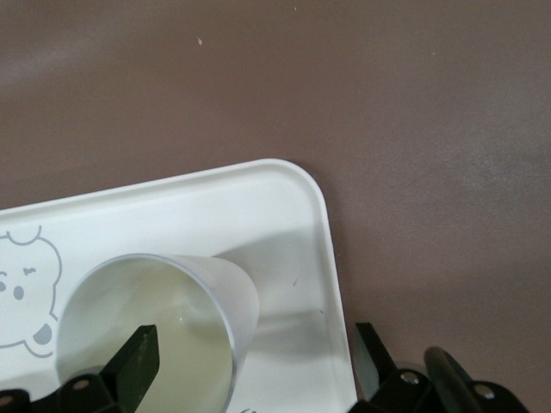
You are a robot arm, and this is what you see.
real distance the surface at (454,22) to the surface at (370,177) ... 0.103 m
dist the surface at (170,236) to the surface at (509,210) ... 0.202 m
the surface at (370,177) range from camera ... 0.198 m
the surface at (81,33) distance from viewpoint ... 0.235 m
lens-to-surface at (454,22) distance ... 0.193 m
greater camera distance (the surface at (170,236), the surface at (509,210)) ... The surface at (170,236)
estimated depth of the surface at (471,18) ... 0.192 m
